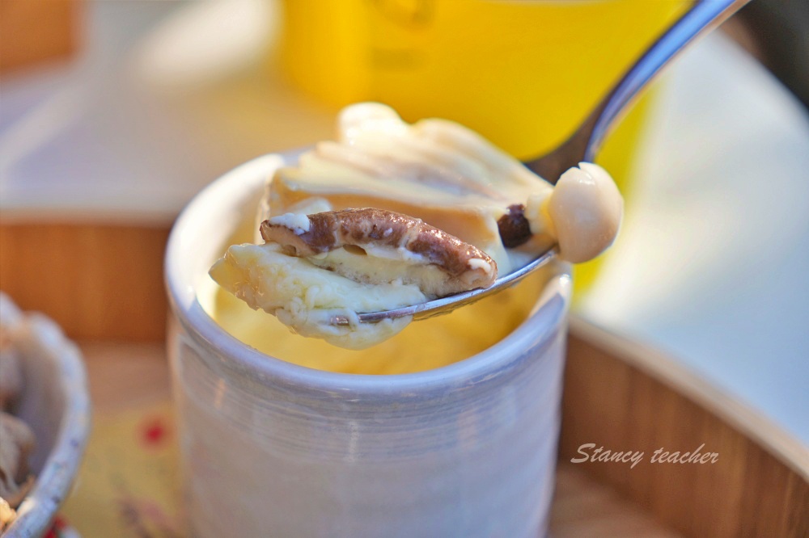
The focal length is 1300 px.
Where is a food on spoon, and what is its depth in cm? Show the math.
Location: (417, 203)
Edges: (217, 262), (612, 184)
Size in the image = sqrt((612 - 217)**2 + (262 - 184)**2) = 403 px
Actual size ~ 7.2 cm
Distance from the camera = focal length * actual size / size in the image = 1300 * 7.2 / 403 = 23.2 cm
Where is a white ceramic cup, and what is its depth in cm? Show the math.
Location: (353, 419)
Edges: (172, 361), (551, 477)
Size in the image = sqrt((551 - 172)**2 + (477 - 361)**2) = 396 px
Actual size ~ 6.8 cm
Distance from the camera = focal length * actual size / size in the image = 1300 * 6.8 / 396 = 22.3 cm
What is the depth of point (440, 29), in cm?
29.6
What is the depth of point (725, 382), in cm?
26.8
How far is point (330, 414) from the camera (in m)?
0.212
